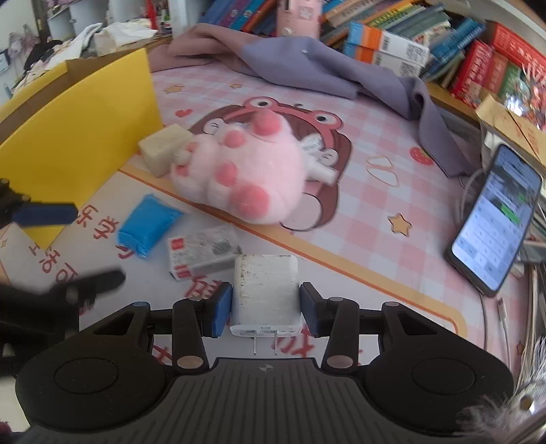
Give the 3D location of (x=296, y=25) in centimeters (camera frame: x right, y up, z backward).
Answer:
(5.8, 36.3, -34.9)

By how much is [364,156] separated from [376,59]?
243mm

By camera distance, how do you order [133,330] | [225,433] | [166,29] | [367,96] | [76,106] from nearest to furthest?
[225,433] → [133,330] → [76,106] → [367,96] → [166,29]

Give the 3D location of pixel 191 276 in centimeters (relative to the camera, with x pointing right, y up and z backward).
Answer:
(-5.4, -3.6, -18.3)

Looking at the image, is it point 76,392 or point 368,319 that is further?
point 368,319

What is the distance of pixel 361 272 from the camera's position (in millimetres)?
189

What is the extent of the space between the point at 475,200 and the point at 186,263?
0.882ft

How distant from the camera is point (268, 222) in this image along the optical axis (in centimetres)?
17.2

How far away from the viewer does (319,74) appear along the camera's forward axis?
337mm

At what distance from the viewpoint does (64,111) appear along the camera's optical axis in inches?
6.23

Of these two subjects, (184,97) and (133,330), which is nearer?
(133,330)

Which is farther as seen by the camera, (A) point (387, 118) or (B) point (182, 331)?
(A) point (387, 118)

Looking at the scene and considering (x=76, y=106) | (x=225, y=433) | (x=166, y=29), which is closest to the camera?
(x=225, y=433)

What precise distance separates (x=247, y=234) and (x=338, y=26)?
1.536ft

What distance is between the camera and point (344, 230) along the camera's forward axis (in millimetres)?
212

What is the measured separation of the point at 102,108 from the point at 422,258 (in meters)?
0.337

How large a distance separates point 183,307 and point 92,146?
21.8 cm

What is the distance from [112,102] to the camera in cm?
20.4

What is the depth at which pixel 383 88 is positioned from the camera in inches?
12.52

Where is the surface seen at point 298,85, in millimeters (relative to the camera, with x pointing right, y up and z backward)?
(54, 223, -353)

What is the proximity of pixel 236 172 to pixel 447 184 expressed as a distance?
0.853ft

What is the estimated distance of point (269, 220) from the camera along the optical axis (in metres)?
0.172

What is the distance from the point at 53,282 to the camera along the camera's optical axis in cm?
17.3
